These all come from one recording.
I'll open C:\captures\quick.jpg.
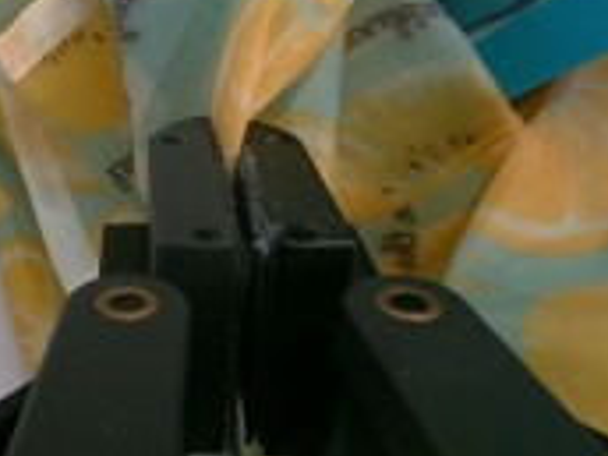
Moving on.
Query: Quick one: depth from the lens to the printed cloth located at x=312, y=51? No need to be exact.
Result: around 106 millimeters
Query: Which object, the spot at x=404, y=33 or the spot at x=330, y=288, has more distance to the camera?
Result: the spot at x=404, y=33
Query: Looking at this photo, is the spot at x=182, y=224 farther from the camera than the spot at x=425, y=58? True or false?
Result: false
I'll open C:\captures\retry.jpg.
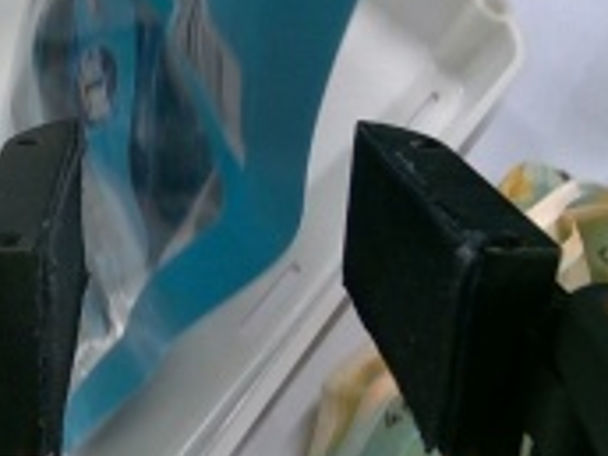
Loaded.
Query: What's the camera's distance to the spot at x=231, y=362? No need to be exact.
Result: around 249 millimeters
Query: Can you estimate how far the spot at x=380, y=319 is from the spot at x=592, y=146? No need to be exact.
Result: around 296 millimeters
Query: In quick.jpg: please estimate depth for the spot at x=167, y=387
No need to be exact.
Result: around 63 millimeters
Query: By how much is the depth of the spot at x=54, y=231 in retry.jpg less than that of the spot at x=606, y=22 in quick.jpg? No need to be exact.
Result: 31 millimeters
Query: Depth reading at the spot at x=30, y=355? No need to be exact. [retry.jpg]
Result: around 75 millimeters
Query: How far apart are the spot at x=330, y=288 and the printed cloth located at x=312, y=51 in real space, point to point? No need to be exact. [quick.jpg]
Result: around 38 millimeters
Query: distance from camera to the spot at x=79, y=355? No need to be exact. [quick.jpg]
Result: around 64 millimeters
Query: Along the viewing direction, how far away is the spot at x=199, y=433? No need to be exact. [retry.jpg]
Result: around 235 millimeters
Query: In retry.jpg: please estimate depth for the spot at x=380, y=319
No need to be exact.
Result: around 104 millimeters
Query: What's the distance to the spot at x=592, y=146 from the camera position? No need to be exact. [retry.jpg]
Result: around 372 millimeters
